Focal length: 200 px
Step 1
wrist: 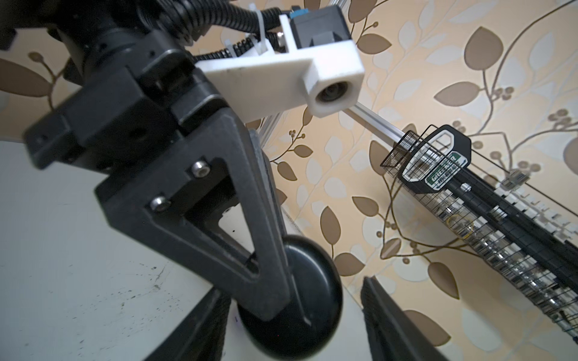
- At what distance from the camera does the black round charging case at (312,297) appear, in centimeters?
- The depth is 8.7 centimeters.
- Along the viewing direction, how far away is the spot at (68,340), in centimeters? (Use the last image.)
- Maybe 23.2 centimeters.
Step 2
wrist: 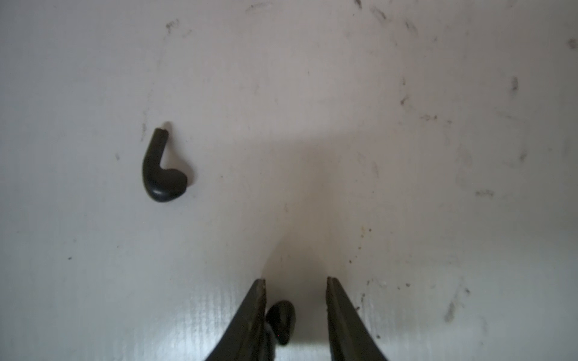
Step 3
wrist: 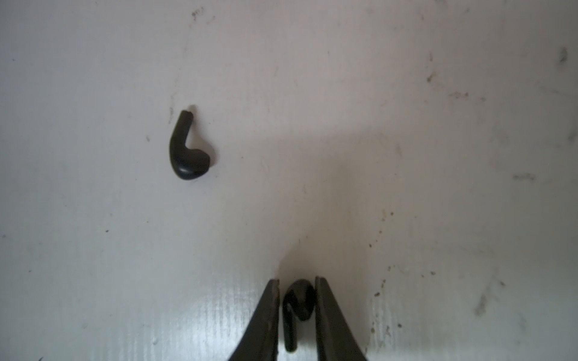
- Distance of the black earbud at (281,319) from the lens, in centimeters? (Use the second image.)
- Close to 9.4 centimeters.
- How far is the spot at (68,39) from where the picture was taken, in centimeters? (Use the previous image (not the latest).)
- It's about 10.0 centimeters away.
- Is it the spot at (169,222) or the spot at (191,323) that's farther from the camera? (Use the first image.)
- The farther one is the spot at (169,222).
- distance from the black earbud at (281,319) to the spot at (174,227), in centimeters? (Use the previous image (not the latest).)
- Somewhere around 6.5 centimeters.
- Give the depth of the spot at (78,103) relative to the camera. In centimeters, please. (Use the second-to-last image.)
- Depth: 9.8 centimeters.
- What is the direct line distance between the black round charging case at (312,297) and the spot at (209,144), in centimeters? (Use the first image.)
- Best guess: 7.5 centimeters.
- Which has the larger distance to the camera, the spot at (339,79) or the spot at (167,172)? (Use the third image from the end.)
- The spot at (339,79).
